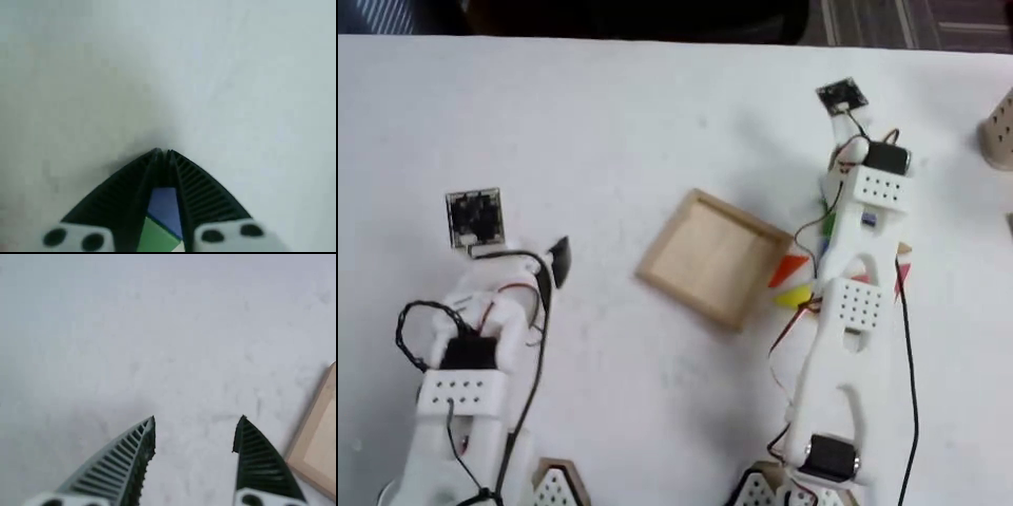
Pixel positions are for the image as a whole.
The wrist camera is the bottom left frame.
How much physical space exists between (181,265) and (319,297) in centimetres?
15.0

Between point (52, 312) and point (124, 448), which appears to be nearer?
point (124, 448)

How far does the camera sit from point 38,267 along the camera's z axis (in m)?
0.249

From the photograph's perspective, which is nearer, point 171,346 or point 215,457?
point 215,457

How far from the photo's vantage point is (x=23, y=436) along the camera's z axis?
0.175 metres

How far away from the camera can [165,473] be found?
16.9 cm

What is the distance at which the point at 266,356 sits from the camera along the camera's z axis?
21.6 centimetres

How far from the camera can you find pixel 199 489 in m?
0.165

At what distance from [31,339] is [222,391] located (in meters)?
0.173

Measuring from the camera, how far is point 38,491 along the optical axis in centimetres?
16.0

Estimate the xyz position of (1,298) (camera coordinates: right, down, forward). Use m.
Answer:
(-0.161, -0.080, 0.229)

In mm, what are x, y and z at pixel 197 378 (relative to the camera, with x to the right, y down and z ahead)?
(26, -2, 203)

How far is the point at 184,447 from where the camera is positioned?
0.177 metres

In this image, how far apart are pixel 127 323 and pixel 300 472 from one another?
0.618 ft

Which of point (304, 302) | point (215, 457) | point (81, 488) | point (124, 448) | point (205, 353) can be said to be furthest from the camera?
point (304, 302)

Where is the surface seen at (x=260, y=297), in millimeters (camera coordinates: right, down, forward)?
(97, -87, 248)

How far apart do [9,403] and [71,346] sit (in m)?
0.066

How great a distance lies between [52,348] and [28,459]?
0.093 m

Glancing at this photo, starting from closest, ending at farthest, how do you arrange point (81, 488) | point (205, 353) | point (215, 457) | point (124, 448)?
point (81, 488) → point (124, 448) → point (215, 457) → point (205, 353)

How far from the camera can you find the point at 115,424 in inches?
7.16

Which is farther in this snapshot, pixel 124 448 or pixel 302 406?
pixel 302 406

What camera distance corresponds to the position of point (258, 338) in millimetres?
225

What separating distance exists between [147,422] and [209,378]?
98mm
